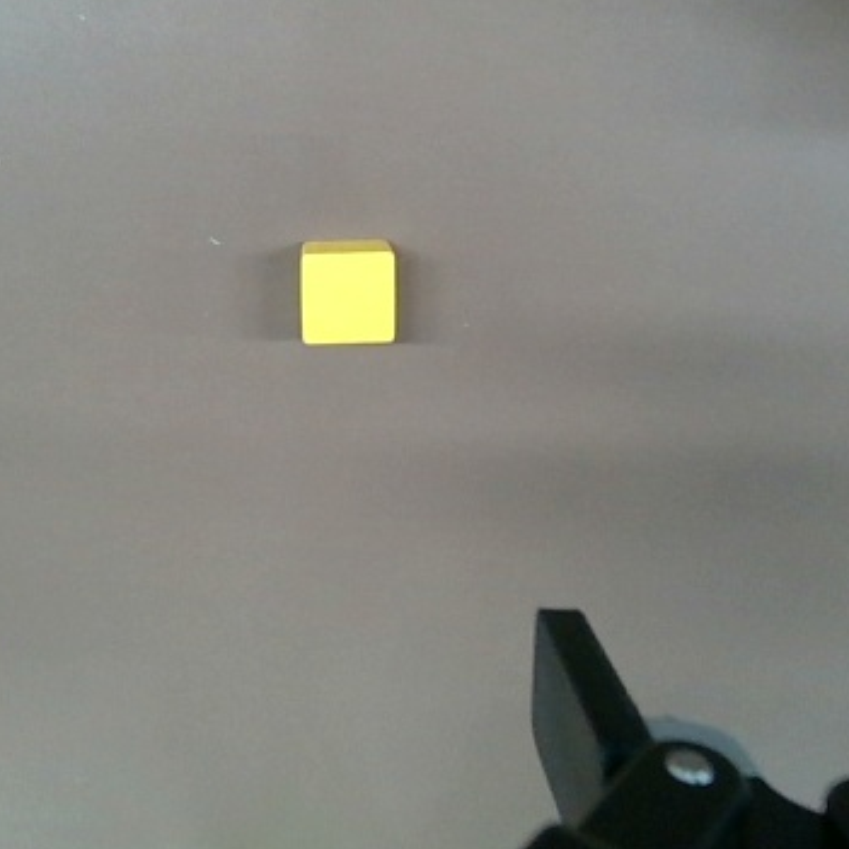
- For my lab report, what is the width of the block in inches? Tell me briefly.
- A gripper closing on the block needs an opening of about 2.1 inches.
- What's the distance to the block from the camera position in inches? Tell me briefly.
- The camera sees the block at a depth of 19.6 inches.
